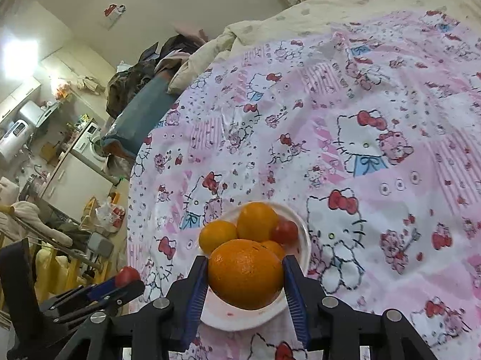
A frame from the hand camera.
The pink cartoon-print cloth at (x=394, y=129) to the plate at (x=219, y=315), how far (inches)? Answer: ~14.4 in
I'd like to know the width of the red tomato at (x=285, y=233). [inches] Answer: Approximately 1.2 in.
